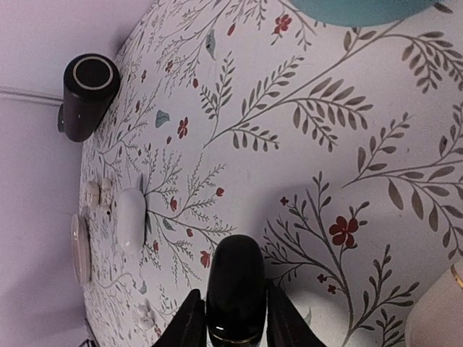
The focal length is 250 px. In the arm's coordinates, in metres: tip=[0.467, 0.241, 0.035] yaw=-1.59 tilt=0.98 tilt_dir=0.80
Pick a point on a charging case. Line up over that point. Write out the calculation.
Charging case: at (235, 278)
Where the gripper would land: (235, 298)
Offset right in the image ~ 0.010 m
Offset up in the image ~ 0.012 m
Image right, in the arm's axes = (cos(yaw), sin(yaw)) = (cos(-1.59), sin(-1.59)) = (-0.019, -1.000)
Image up, in the arm's axes = (-sin(yaw), cos(yaw)) = (1.000, -0.019)
Move = offset right * image right + offset up * image up = 0.010 * (-0.019, -1.000) + 0.012 * (1.000, -0.019) = (0.012, -0.010) m
New position = tip + move = (0.467, 0.241) + (0.012, -0.010) = (0.479, 0.231) m
Distance to move = sqrt(0.012**2 + (-0.010)**2) = 0.016 m
Lined up to begin with (within 0.02 m)? 0.016 < 0.02, so yes
